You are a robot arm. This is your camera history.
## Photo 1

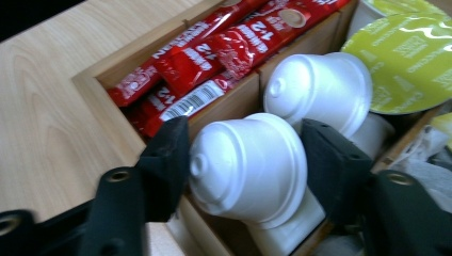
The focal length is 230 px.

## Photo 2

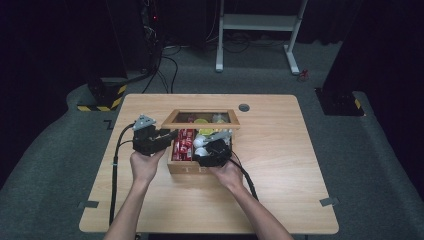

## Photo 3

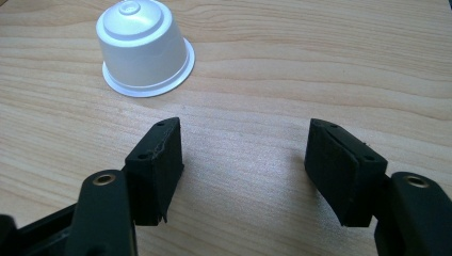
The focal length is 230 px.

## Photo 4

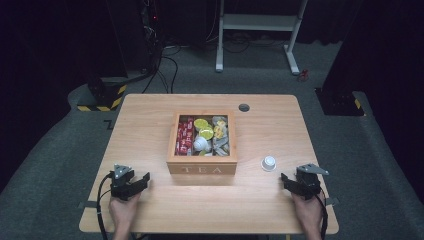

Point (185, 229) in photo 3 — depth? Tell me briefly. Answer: Roughly 9.3 cm.
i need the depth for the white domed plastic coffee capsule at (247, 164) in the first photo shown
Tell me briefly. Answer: It's roughly 7.7 cm from the lens.
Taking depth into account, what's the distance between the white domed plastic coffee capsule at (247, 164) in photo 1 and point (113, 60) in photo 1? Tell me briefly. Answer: About 11.2 cm, straight-line.
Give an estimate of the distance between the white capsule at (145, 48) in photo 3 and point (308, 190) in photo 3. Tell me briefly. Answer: About 9.8 cm apart.
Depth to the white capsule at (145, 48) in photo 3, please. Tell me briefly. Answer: It's about 10.8 cm away.
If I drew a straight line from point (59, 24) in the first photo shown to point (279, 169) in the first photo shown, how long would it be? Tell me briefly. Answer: I get 36.7 cm.
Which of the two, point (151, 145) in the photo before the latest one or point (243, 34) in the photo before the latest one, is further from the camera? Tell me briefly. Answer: That's point (243, 34) in the photo before the latest one.
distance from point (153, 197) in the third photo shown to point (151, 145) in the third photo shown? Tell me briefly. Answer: Straight line: 1.6 cm.
